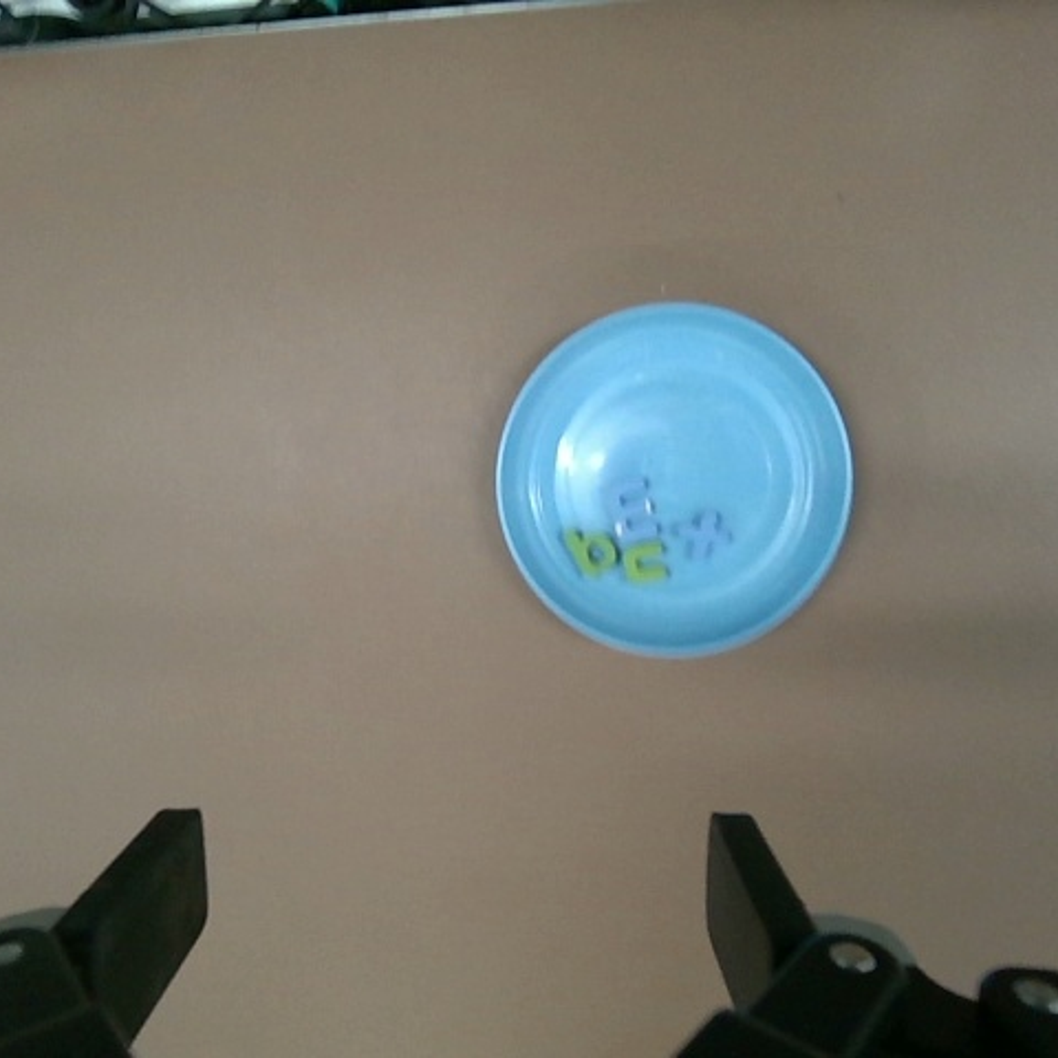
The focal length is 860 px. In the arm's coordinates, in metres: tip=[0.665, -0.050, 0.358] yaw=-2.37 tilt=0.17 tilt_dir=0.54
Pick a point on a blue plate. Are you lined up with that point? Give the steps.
Blue plate: pixel (675, 479)
Spot straight below the gripper: (592, 612)
Offset right in the image ≈ 0.050 m
Offset up in the image ≈ 0.078 m
Image right, in the arm's axes = (cos(yaw), sin(yaw)) = (cos(-2.37), sin(-2.37)) = (-0.717, -0.697)
Image up, in the arm's axes = (-sin(yaw), cos(yaw)) = (0.697, -0.717)
Move = offset right × image right + offset up × image up = 0.050 × (-0.717, -0.697) + 0.078 × (0.697, -0.717) = (0.019, -0.091) m
Goal = tip + move = (0.665, -0.050) + (0.019, -0.091) = (0.684, -0.141) m
Distance to move = √(0.019² + (-0.091)²) = 0.093 m
Lined up (within 0.02 m)? 0.093 ≥ 0.02, so no
